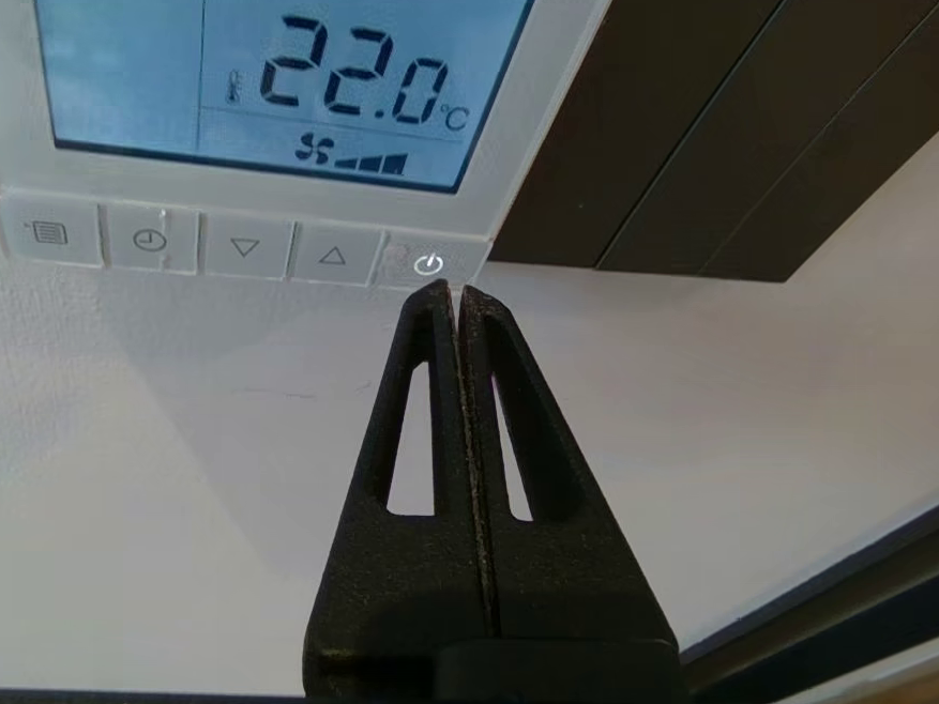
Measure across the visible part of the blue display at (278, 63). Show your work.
True span ~ 6.4 cm
Opposite edges: (44, 63), (505, 63)
Span in pixels = 505 - 44 = 461 px
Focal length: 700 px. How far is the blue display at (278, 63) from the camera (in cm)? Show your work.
Depth = focal length * true span / span in pixels = 700 * 6.4 / 461 = 9.7 cm
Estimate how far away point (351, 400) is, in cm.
19.6
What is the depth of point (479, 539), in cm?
8.4
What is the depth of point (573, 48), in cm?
10.1
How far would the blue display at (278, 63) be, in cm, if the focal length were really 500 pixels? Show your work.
Depth = focal length * true span / span in pixels = 500 * 6.4 / 461 = 6.9 cm
